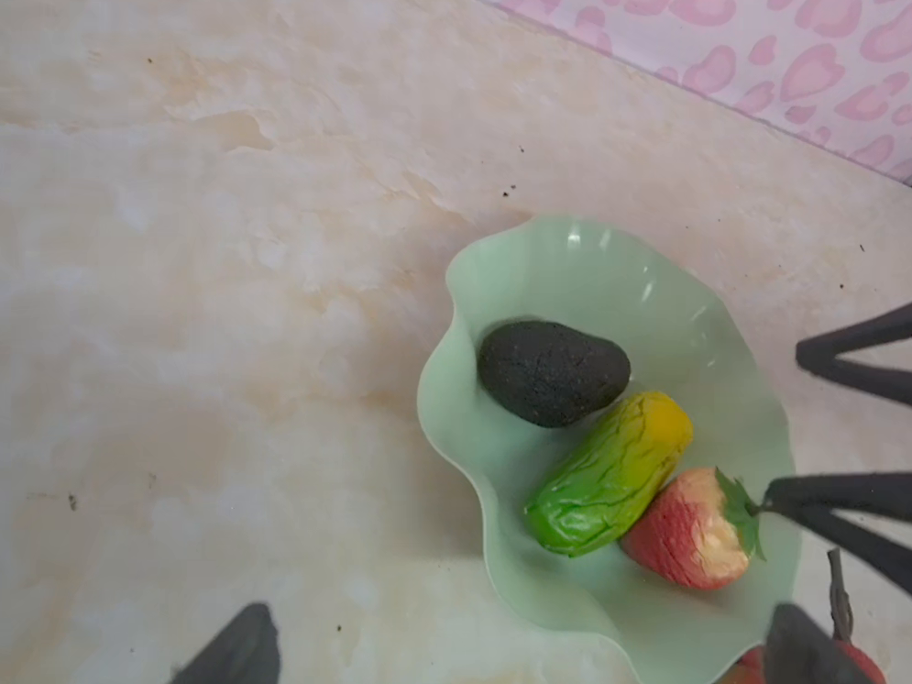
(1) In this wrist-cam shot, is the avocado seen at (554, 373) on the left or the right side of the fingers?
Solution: Right
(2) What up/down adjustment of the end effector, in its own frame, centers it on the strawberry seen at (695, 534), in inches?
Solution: 5.6 inches down
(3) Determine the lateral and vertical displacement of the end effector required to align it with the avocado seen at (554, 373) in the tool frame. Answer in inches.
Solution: 0.9 inches right, 3.7 inches down
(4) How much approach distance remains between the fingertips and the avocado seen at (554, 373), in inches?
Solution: 8.1 inches
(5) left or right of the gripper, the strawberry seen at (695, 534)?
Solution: Right
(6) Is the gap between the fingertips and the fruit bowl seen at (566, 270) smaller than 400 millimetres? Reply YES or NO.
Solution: YES
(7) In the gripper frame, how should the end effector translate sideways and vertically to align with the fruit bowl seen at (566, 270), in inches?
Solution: 1.3 inches right, 2.7 inches down
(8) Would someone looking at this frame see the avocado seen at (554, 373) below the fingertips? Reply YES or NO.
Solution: NO
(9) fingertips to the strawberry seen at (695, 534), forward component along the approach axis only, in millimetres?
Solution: 150 millimetres
